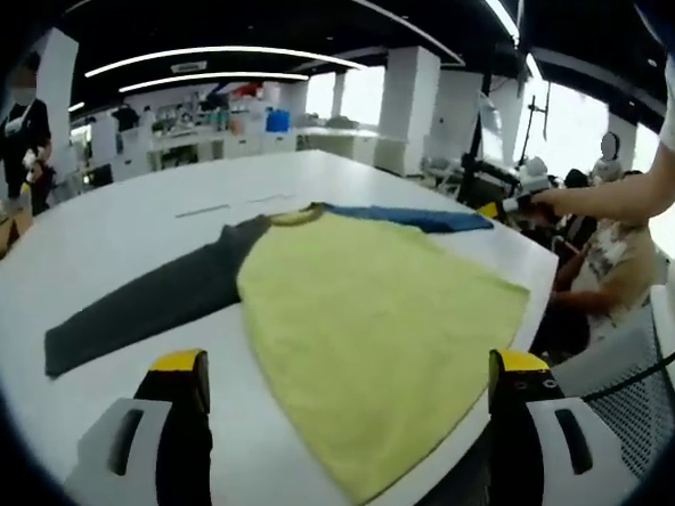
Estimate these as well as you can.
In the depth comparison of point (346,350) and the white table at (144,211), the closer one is point (346,350).
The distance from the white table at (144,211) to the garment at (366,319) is 57.8 cm.
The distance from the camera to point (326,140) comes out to 302.6 cm.
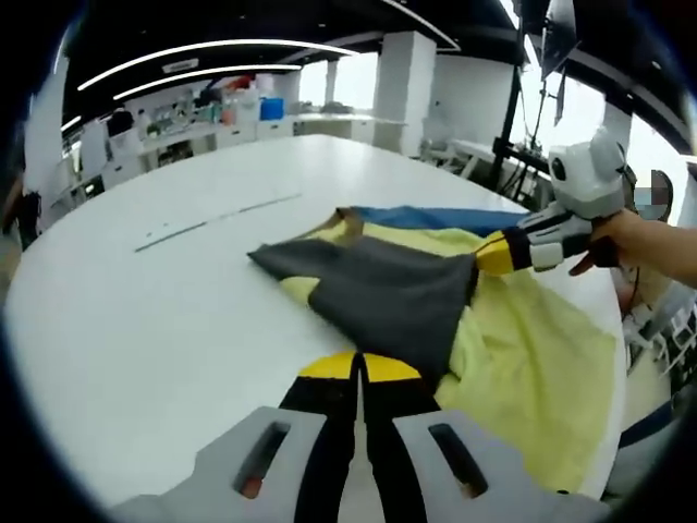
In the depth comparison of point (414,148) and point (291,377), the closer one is point (291,377).
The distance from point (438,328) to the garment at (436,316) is 0.9 cm.
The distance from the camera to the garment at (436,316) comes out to 15.3 cm.
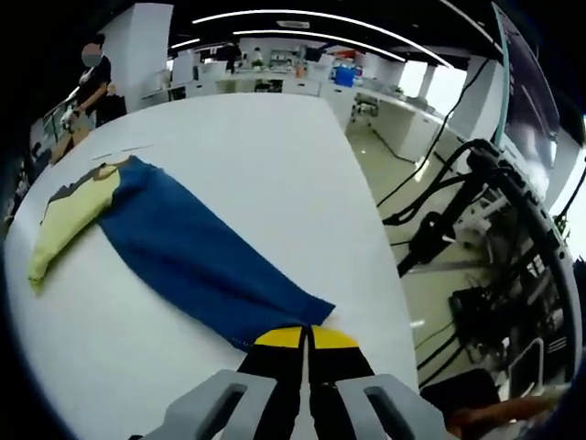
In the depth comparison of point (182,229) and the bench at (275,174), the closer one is point (182,229).
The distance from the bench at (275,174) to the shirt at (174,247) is 17.2 cm.
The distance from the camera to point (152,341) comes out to 10.7 cm.
